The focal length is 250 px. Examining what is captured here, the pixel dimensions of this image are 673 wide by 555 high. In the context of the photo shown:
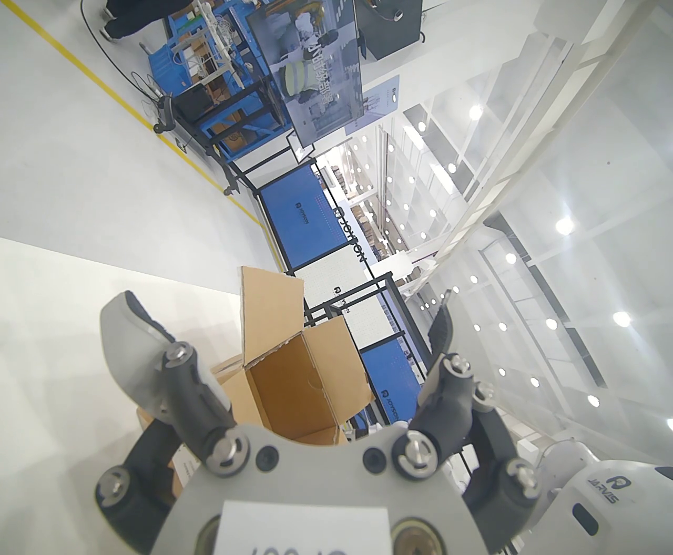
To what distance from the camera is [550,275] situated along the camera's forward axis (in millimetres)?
4444

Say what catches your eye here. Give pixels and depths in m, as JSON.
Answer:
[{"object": "box", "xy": [293, 378], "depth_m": 0.581}]

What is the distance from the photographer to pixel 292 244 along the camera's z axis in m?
3.617

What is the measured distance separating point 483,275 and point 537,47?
4.309 meters

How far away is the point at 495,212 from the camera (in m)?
5.096

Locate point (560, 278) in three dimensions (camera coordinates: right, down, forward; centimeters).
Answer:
(429.8, -5.0, 432.4)

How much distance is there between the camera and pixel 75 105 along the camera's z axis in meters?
1.215

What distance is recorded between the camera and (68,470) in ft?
0.699

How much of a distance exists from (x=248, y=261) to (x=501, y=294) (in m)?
5.564

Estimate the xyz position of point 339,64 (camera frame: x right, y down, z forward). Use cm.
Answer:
(15.4, -190.0, 212.8)

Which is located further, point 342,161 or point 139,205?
point 342,161

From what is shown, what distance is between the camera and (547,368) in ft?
16.697

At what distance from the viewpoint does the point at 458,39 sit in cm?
273.3

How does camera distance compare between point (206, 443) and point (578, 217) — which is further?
point (578, 217)

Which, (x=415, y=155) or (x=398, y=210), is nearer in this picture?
(x=415, y=155)

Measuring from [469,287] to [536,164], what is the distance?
3009mm

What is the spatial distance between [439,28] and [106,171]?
3.822m

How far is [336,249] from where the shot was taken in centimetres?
347.0
